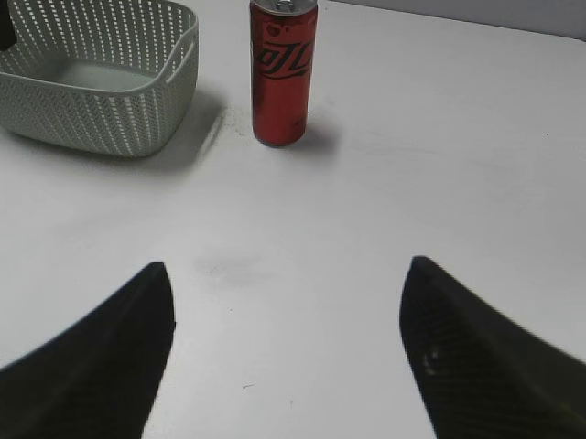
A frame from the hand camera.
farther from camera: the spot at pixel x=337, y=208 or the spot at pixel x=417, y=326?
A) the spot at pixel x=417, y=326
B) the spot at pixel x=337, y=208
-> B) the spot at pixel x=337, y=208
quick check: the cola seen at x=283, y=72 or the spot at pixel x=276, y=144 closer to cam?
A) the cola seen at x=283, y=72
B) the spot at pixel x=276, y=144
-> A) the cola seen at x=283, y=72
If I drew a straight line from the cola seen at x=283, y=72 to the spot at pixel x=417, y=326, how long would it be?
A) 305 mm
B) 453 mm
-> A) 305 mm
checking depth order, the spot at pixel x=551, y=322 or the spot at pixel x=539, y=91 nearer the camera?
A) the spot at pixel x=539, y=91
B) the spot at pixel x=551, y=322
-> B) the spot at pixel x=551, y=322
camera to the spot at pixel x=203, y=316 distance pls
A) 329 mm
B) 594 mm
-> A) 329 mm
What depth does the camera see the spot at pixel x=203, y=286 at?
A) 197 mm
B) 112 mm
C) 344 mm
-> C) 344 mm
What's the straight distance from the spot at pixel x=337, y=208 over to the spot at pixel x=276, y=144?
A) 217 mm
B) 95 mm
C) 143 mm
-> B) 95 mm
